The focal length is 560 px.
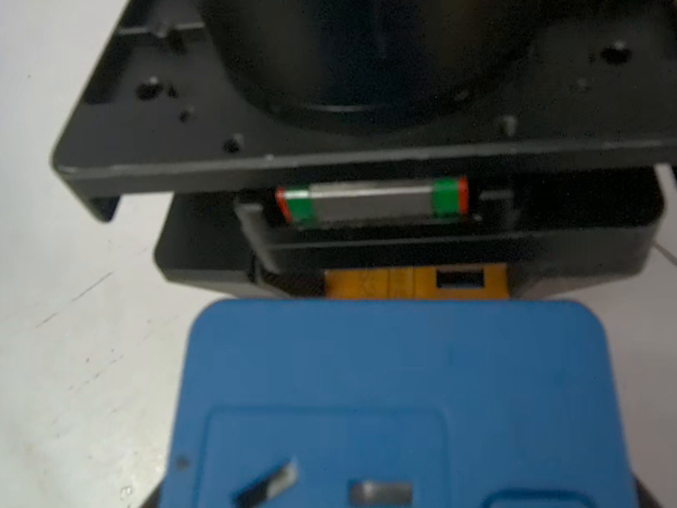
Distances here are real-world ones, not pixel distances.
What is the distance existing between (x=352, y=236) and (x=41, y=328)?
0.498 ft

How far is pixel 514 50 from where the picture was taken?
0.08m

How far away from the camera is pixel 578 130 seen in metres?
0.07

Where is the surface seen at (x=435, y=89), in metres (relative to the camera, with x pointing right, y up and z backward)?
(0.014, 0.022, -0.076)

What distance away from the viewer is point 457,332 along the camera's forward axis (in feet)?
0.24

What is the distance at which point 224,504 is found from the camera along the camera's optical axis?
2.78 inches

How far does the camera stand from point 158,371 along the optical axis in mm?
191

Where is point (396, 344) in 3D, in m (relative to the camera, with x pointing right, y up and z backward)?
(0.008, -0.010, -0.075)

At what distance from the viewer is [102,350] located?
0.20 m

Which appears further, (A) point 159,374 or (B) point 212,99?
(A) point 159,374

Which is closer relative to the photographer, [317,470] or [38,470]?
[317,470]

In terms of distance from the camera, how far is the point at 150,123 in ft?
0.30

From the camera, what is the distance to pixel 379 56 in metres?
0.07

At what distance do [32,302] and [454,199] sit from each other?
0.18m

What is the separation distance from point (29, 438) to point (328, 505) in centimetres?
15.8

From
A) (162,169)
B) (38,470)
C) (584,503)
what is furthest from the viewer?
(38,470)

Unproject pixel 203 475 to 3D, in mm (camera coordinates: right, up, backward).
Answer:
(-15, -23, -72)

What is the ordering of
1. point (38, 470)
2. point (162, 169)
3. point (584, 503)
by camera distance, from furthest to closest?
point (38, 470) > point (162, 169) > point (584, 503)

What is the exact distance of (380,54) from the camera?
71mm

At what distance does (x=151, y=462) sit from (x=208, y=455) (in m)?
0.12

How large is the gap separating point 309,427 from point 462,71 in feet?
0.16
